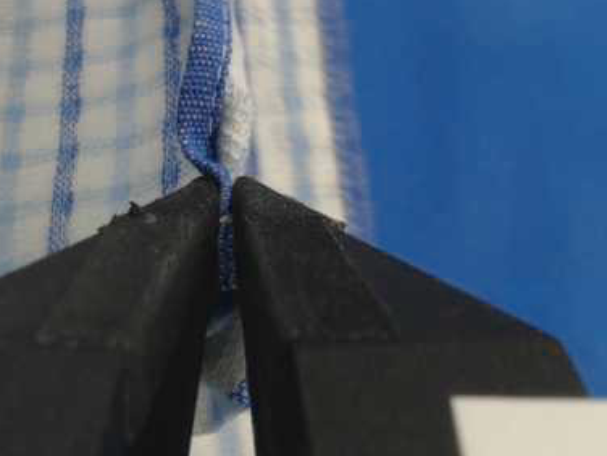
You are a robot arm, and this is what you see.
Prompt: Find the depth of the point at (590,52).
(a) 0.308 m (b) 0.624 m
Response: (a)

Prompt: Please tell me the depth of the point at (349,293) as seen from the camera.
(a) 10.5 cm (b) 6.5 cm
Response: (a)

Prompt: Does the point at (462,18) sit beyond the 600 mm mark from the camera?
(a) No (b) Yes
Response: (a)

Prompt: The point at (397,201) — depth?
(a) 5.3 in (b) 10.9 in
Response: (b)

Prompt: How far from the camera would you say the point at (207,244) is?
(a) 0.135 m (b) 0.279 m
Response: (a)

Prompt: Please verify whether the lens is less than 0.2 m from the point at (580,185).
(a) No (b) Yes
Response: (a)

